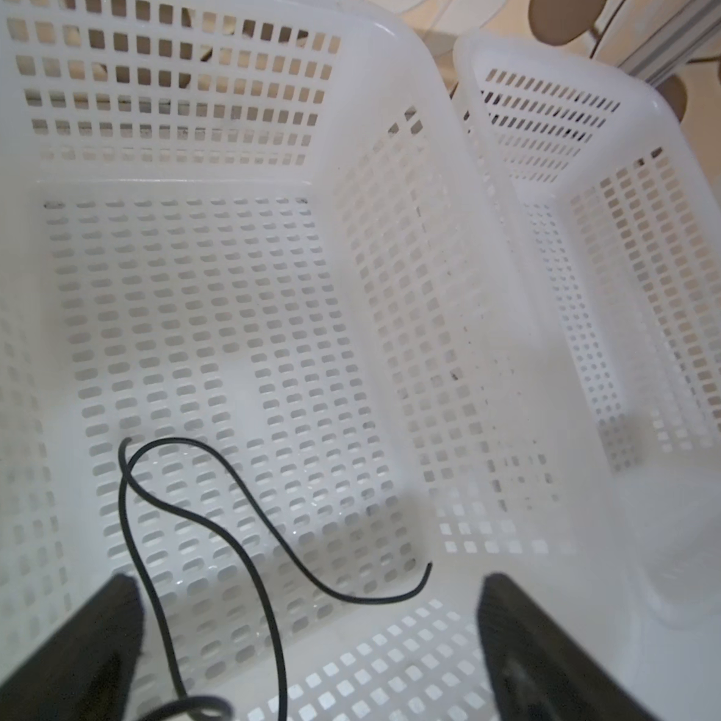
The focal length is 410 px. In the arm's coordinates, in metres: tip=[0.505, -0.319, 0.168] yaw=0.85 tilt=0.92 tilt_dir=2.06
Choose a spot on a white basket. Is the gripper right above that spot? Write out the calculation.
White basket: pixel (575, 138)
Going straight down, the gripper lands at: (197, 565)
Gap right in the image ~ 0.295 m
Gap up in the image ~ 0.330 m
Image right, in the arm's axes = (cos(yaw), sin(yaw)) = (cos(0.85), sin(0.85)) = (0.660, 0.751)
Image up, in the arm's axes = (-sin(yaw), cos(yaw)) = (-0.751, 0.660)
Move = gap right * image right + gap up * image up = 0.295 * (0.660, 0.751) + 0.330 * (-0.751, 0.660) = (-0.053, 0.439) m
New position = tip + move = (0.505, -0.319) + (-0.053, 0.439) = (0.452, 0.120) m
Distance to move = sqrt((-0.053)**2 + 0.439**2) = 0.442 m
Lined up (within 0.02 m)? 0.442 >= 0.02, so no
